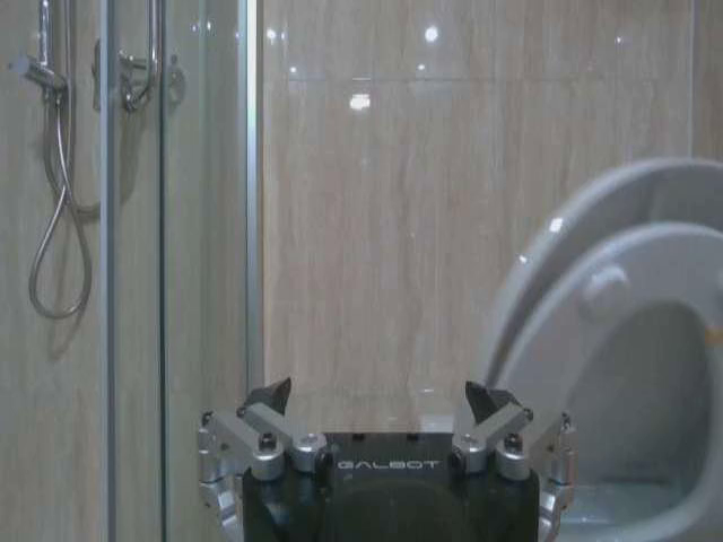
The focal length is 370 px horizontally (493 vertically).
Input: Range to the spot at (292, 104)?
Output: 36.1 inches
Input: the depth at the spot at (266, 290)?
Output: 35.8 inches
Input: Tell me how far into the scene the spot at (529, 156) sits, measured from the camera.
Output: 35.1 inches
